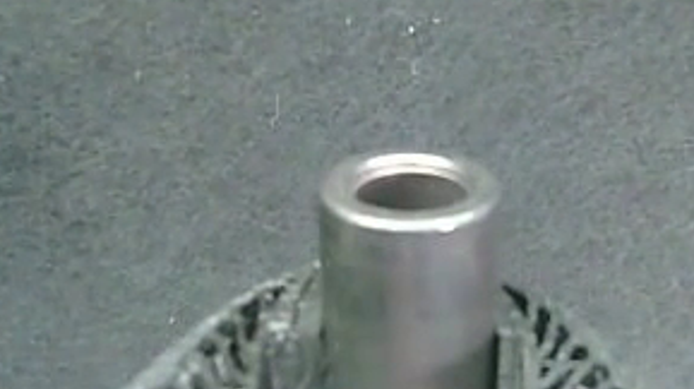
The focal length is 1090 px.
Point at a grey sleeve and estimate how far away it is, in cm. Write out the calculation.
Position in the image: (407, 332)
Edge pixels: (321, 329), (496, 340)
Size in the image = √((496 - 321)² + (340 - 329)²) = 175 px
Real size ≈ 2.0 cm
Distance from the camera = focal length · real size / size in the image = 1090 · 2.0 / 175 = 12.5 cm
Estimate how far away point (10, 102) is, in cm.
21.0
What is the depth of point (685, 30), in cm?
23.7
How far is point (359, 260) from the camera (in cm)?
11.5
